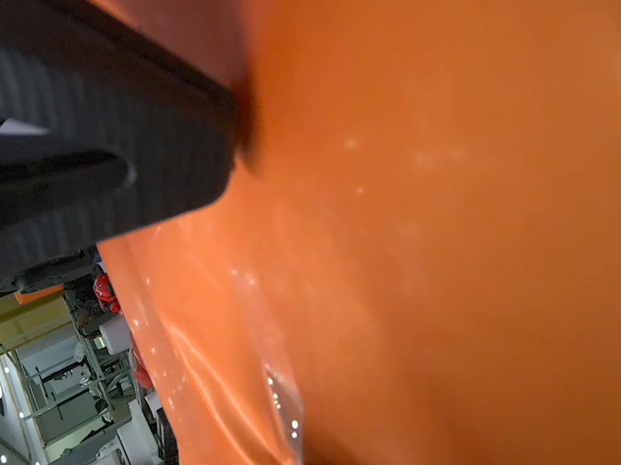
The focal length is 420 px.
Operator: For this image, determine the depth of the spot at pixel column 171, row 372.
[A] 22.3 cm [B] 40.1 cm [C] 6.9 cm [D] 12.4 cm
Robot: [D] 12.4 cm
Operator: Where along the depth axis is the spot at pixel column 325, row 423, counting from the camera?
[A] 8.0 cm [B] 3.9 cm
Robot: [A] 8.0 cm
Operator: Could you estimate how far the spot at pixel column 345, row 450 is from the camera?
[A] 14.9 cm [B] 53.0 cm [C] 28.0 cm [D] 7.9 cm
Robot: [D] 7.9 cm
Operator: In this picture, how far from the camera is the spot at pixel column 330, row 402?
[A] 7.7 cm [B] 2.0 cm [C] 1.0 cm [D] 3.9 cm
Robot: [A] 7.7 cm
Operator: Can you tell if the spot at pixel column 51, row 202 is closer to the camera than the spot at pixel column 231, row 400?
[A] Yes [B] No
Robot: [A] Yes
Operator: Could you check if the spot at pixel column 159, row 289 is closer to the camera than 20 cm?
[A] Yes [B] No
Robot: [A] Yes
